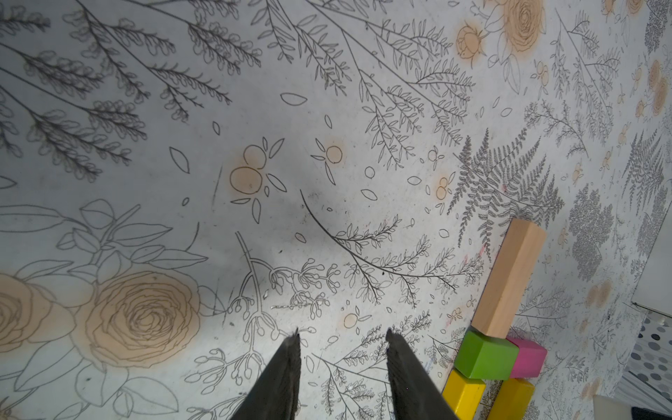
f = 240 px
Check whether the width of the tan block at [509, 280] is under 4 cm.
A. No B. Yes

B. Yes

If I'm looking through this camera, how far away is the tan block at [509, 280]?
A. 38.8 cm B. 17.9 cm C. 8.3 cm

B. 17.9 cm

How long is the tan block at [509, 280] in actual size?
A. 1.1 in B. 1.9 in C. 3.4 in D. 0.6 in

C. 3.4 in

